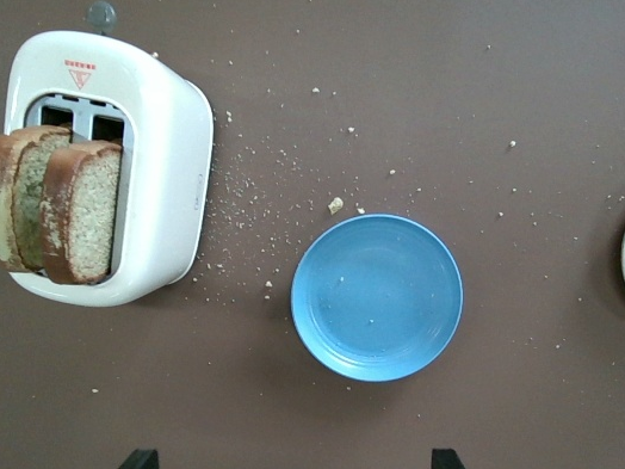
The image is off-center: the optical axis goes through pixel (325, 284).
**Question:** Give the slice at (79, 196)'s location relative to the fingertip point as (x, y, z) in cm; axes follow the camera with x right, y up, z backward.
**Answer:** (-16.1, 12.4, -15.5)

